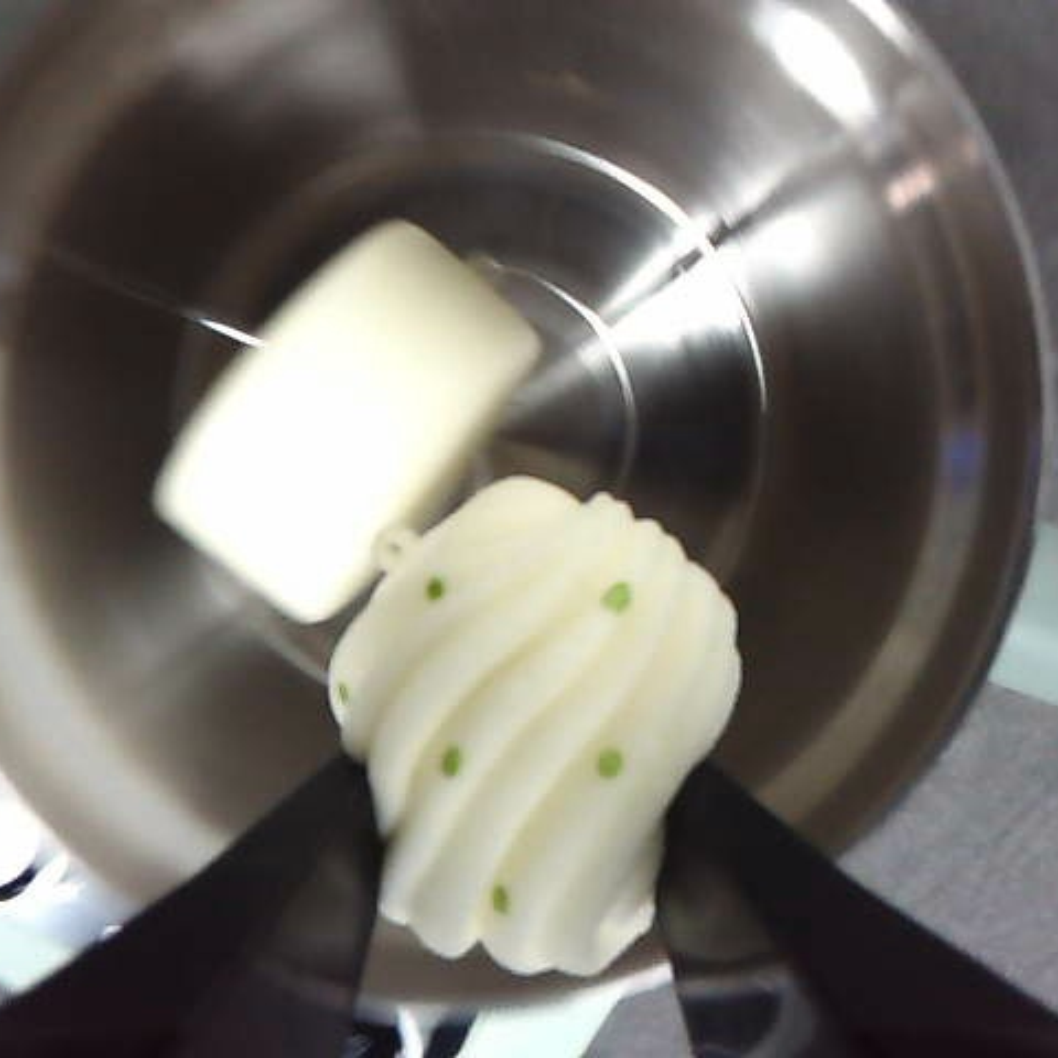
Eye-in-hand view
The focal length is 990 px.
Let's figure out how wide the ridged bun located at (541, 726) is.
Options: 4.0 cm | 1.9 cm
4.0 cm
depth from camera for the ridged bun located at (541, 726)
Options: 5.5 cm | 10.0 cm
10.0 cm
